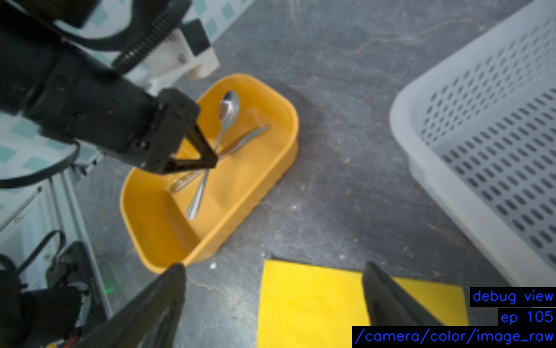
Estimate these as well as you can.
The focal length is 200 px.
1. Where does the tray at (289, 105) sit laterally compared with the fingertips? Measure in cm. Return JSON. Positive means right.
{"right_cm": 2.3}
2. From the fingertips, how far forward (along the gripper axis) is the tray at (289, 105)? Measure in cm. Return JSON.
{"estimate_cm": 18.5}
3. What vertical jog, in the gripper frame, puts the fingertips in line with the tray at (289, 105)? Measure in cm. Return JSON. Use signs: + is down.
{"down_cm": -4.2}
